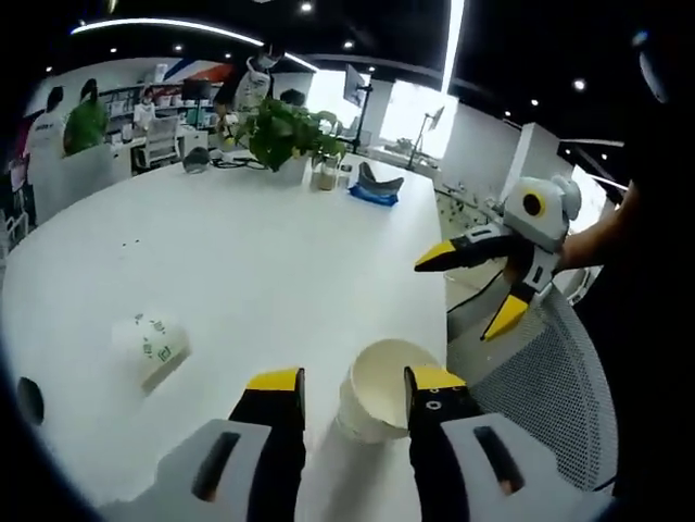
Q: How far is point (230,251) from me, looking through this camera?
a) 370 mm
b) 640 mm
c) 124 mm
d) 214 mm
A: a)
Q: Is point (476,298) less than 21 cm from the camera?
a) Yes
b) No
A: b)
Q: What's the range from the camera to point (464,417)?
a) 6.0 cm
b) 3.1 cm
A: a)
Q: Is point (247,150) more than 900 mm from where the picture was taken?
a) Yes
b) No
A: a)
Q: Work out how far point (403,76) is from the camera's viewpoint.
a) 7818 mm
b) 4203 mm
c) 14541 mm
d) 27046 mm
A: b)
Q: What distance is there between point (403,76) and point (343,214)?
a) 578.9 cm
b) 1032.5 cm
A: a)
